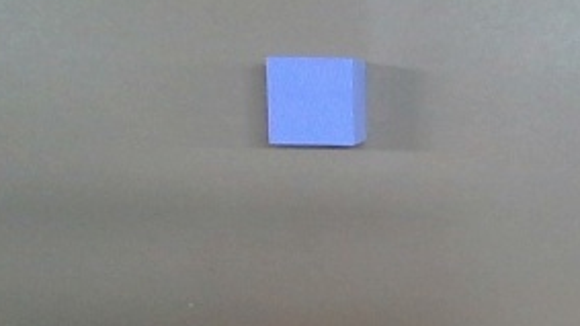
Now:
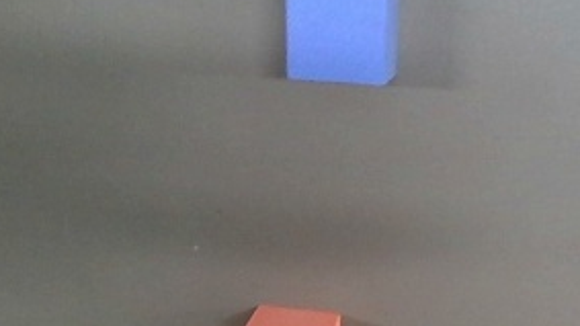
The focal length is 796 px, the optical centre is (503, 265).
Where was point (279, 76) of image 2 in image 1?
[262, 142]
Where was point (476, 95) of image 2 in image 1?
[438, 154]
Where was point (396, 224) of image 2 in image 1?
[372, 274]
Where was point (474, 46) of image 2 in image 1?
[434, 111]
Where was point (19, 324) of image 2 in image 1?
out of view
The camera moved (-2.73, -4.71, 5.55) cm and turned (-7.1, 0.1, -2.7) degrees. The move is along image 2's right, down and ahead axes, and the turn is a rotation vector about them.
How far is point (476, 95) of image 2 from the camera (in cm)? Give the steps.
In image 1: (438, 154)
Lens distortion: small
With the camera's turn undone = (438, 154) rotated by (7.1, -0.1, 2.7) degrees = (443, 48)
Disparity in y = 48 - 95 = -47 px
Pixels from centre = 48 - 265 = -217 px
Depth = (focal length · move down - pixels from centre · move ahead) / disparity = (796 · (-4.71) - (-217) · 5.55) / (-47) = (-3749.16 - (-1204.35)) / (-47) = -2544.81 / (-47) = 54.1 cm
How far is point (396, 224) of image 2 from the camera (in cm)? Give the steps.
In image 1: (372, 274)
Lens distortion: small
With the camera's turn undone = (372, 274) rotated by (7.1, -0.1, 2.7) degrees = (372, 169)
Disparity in y = 169 - 224 = -55 px
Pixels from centre = 169 - 265 = -96 px
Depth = (focal length · move down - pixels from centre · move ahead) / disparity = (796 · (-4.71) - (-96) · 5.55) / (-55) = (-3749.16 - (-532.8)) / (-55) = -3216.36 / (-55) = 58.5 cm
